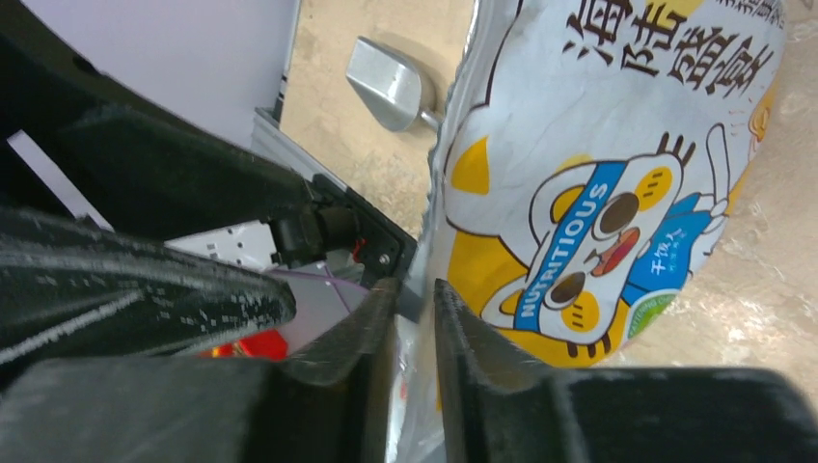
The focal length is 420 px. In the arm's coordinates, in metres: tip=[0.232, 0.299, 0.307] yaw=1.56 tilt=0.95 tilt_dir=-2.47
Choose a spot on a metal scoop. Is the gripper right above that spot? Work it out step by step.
Metal scoop: at (393, 86)
Where the gripper would land: (481, 288)
Error right in the picture ≈ -0.258 m
Error up in the picture ≈ 0.156 m
Picture right, in the arm's axes = (cos(yaw), sin(yaw)) = (cos(1.56), sin(1.56)) = (0.011, 1.000)
Picture up, in the arm's axes = (-sin(yaw), cos(yaw)) = (-1.000, 0.011)
Move = error right * picture right + error up * picture up = -0.258 * (0.011, 1.000) + 0.156 * (-1.000, 0.011) = (-0.159, -0.256) m
Goal = tip + move = (0.232, 0.299) + (-0.159, -0.256) = (0.073, 0.043) m
Distance to move = sqrt((-0.159)^2 + (-0.256)^2) = 0.301 m
Lined up (within 0.02 m)? 0.301 >= 0.02, so no
